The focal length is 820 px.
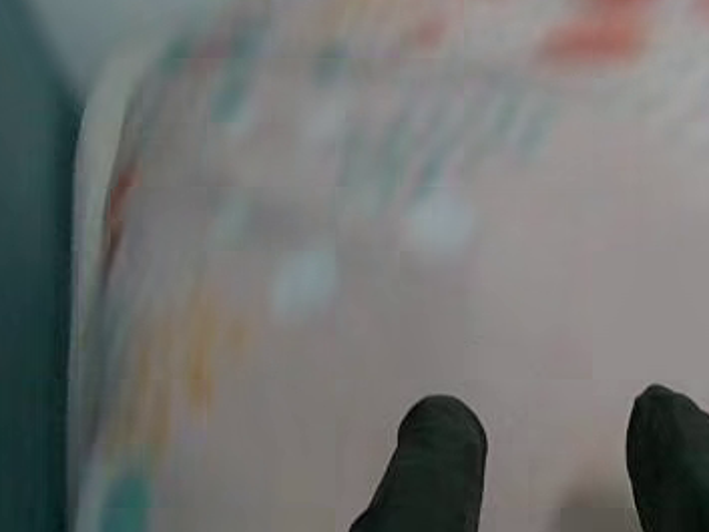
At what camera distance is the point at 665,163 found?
221 millimetres

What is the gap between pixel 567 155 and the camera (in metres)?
0.238

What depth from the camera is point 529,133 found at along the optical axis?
251mm

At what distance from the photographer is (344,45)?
1.080 ft

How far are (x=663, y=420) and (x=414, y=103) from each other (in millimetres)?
211

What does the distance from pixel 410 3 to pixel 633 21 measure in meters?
0.094

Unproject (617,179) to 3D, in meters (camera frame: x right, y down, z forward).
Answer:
(0.073, -0.024, 0.222)

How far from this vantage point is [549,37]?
11.09 inches

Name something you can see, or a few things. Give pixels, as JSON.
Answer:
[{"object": "pillow", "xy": [585, 268]}]

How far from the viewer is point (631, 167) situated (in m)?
0.225

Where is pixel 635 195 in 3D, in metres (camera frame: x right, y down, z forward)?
(0.076, -0.019, 0.217)

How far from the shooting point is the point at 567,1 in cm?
29.2

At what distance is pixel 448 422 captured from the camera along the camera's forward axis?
0.094 meters

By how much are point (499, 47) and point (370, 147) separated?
0.059m
